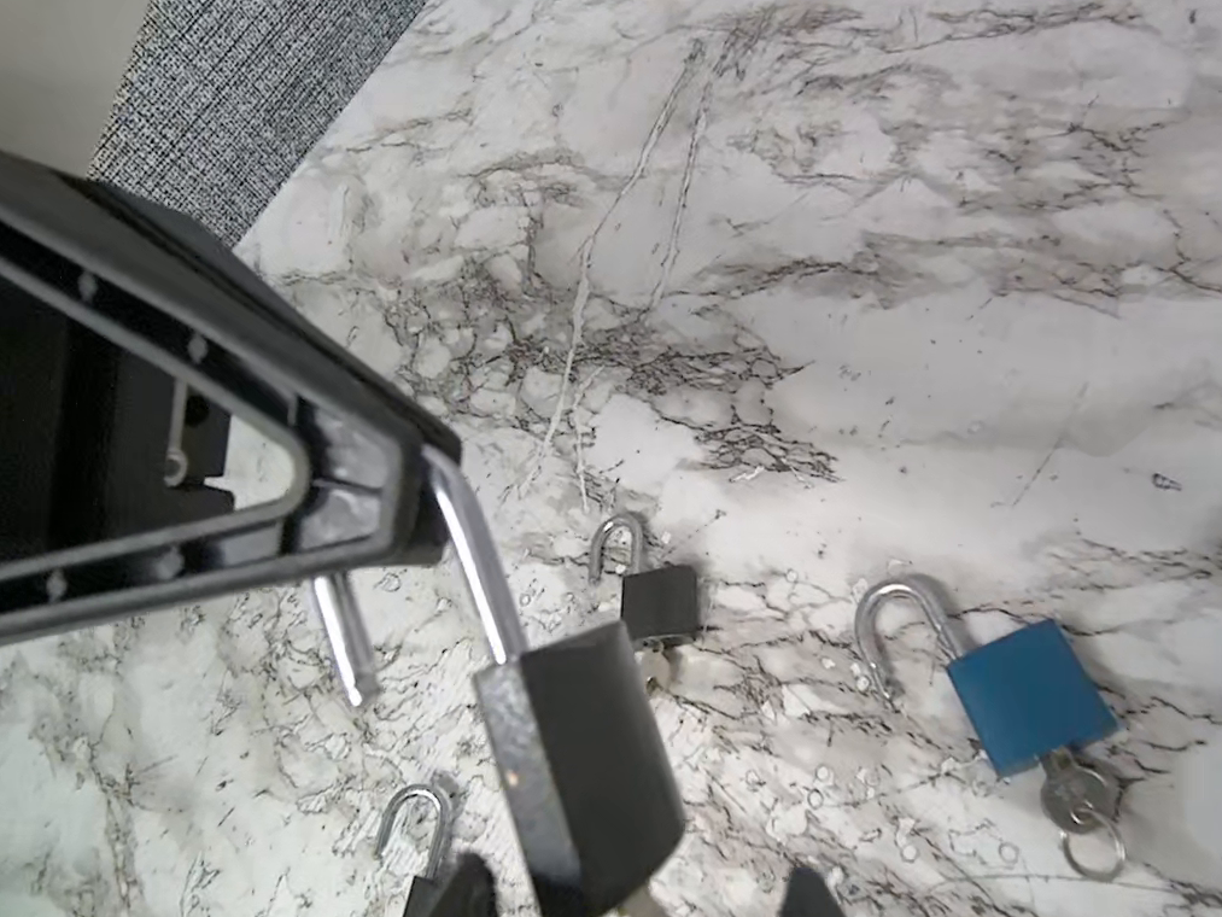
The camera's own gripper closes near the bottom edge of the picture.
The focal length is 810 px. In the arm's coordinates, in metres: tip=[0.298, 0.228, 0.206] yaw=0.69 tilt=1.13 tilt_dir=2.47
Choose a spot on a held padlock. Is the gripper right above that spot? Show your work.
Held padlock: at (579, 774)
Where the gripper would land: (630, 914)
Gap right in the picture ≈ 0.003 m
Gap up in the picture ≈ 0.009 m
Picture right, in the arm's axes = (cos(yaw), sin(yaw)) = (cos(0.69), sin(0.69)) = (0.771, 0.637)
Picture up, in the arm's axes = (-sin(yaw), cos(yaw)) = (-0.637, 0.771)
Move = gap right · picture right + gap up · picture up = 0.003 · (0.771, 0.637) + 0.009 · (-0.637, 0.771) = (-0.003, 0.009) m
New position = tip + move = (0.298, 0.228) + (-0.003, 0.009) = (0.295, 0.237) m
Distance to move = √((-0.003)² + 0.009²) = 0.009 m
Lined up (within 0.02 m)? 0.009 < 0.02, so yes
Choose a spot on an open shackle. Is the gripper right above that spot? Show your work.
Open shackle: at (477, 562)
Where the gripper would land: (630, 914)
Gap right in the picture ≈ -0.010 m
Gap up in the picture ≈ 0.032 m
Picture right, in the arm's axes = (cos(yaw), sin(yaw)) = (cos(0.69), sin(0.69)) = (0.771, 0.637)
Picture up, in the arm's axes = (-sin(yaw), cos(yaw)) = (-0.637, 0.771)
Move = gap right · picture right + gap up · picture up = -0.010 · (0.771, 0.637) + 0.032 · (-0.637, 0.771) = (-0.028, 0.018) m
New position = tip + move = (0.298, 0.228) + (-0.028, 0.018) = (0.270, 0.246) m
Distance to move = √((-0.028)² + 0.018²) = 0.033 m
Lined up (within 0.02 m)? 0.033 ≥ 0.02, so no
